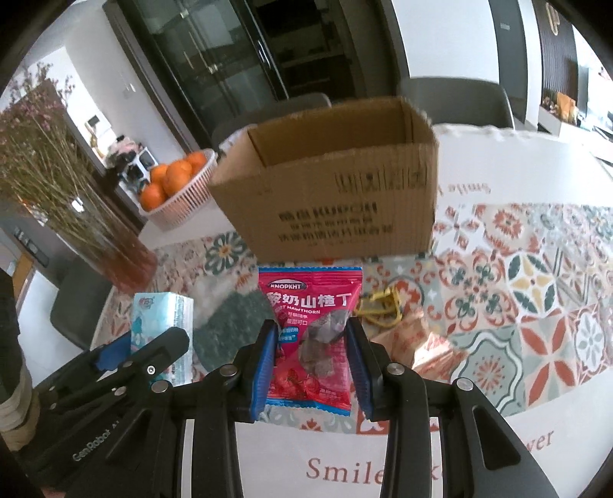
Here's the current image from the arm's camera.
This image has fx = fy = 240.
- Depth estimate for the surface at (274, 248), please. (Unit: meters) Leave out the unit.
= 0.301
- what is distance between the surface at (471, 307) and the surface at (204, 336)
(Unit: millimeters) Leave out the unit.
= 318
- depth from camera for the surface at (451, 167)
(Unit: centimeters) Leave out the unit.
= 34.7
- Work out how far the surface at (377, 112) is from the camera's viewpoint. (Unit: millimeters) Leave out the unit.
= 256
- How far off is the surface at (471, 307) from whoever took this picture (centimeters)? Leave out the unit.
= 21.5
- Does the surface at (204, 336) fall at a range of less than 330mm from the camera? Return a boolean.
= true
